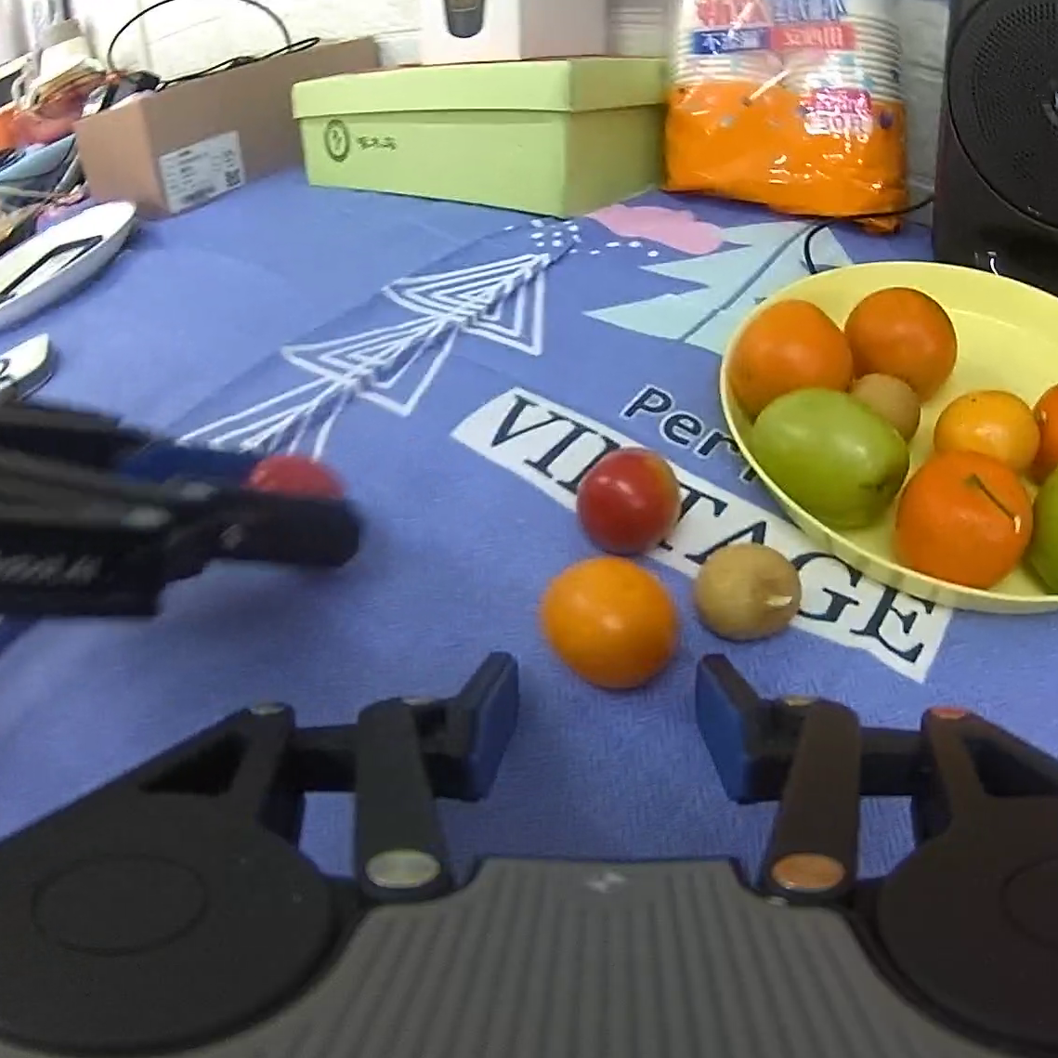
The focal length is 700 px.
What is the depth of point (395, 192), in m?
0.451
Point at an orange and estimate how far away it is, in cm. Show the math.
Location: (608, 622)
Endpoints: (568, 567), (654, 678)
Span in the image = sqrt((654 - 568)**2 + (678 - 567)**2) = 140 px
True span ~ 3.4 cm
Depth = focal length * true span / span in the image = 700 * 3.4 / 140 = 17.0 cm
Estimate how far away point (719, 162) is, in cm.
36.6
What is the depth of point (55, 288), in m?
0.391
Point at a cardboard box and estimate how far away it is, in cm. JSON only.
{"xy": [189, 149], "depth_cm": 48.2}
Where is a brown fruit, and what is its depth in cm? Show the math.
Location: (748, 592)
Endpoints: (692, 592), (801, 592)
Span in the image = 801 - 692 = 109 px
True span ~ 2.8 cm
Depth = focal length * true span / span in the image = 700 * 2.8 / 109 = 18.0 cm
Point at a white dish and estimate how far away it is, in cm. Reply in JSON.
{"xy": [45, 265], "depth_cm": 46.4}
